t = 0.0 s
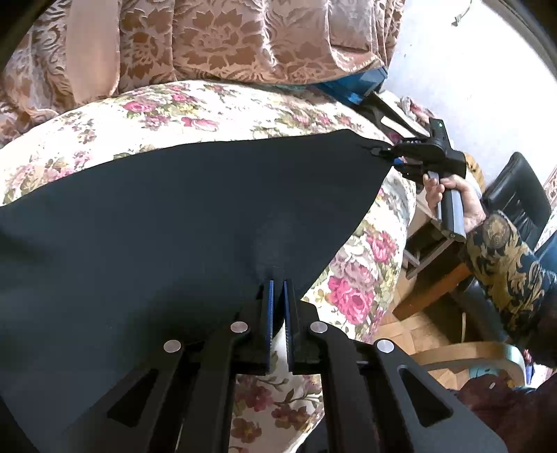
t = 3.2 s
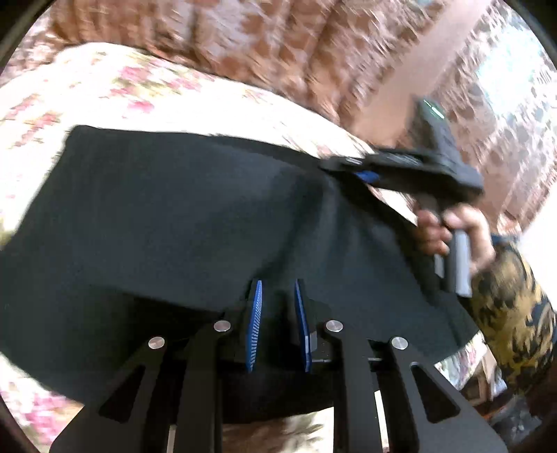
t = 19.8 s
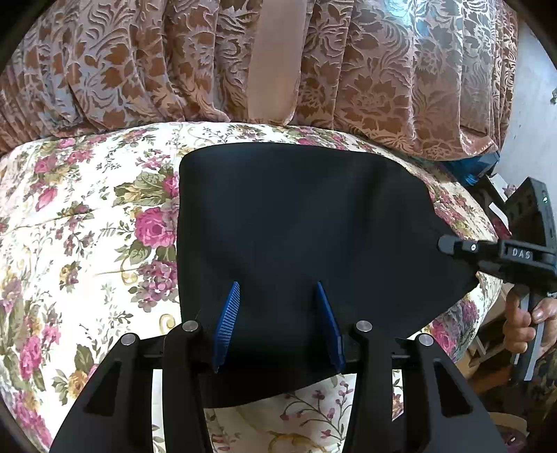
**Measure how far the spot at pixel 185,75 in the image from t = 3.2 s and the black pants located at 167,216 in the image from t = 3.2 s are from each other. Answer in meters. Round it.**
0.33 m

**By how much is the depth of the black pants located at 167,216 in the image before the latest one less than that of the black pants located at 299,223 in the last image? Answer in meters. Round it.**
0.03 m

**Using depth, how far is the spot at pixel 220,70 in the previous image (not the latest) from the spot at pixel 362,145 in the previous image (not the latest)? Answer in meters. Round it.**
0.36 m

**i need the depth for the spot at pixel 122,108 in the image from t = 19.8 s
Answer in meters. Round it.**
0.32 m

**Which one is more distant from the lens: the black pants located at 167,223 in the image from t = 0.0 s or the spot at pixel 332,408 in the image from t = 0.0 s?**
the black pants located at 167,223 in the image from t = 0.0 s

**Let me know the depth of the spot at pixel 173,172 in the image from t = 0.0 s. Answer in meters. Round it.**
0.17 m

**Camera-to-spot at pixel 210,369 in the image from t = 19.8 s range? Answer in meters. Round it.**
0.06 m

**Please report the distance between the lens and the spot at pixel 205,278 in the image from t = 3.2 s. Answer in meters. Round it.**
0.12 m

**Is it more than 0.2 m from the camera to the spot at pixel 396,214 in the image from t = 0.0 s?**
yes

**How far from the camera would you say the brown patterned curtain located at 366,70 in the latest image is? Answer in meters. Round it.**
0.40 m

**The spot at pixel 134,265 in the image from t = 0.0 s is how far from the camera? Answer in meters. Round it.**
0.12 m

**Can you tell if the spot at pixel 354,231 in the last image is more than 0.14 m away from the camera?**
yes

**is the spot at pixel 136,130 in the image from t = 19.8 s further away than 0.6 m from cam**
no

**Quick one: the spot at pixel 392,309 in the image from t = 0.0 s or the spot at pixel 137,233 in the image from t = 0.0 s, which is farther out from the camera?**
the spot at pixel 392,309 in the image from t = 0.0 s

